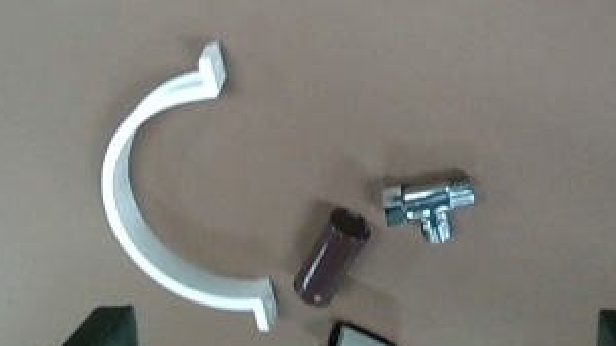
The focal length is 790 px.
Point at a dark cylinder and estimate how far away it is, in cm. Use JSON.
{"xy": [317, 282], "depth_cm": 51.4}
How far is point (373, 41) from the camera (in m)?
0.483
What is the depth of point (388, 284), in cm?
54.1
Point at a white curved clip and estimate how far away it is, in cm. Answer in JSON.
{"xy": [159, 262], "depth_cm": 52.5}
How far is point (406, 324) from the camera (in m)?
0.552
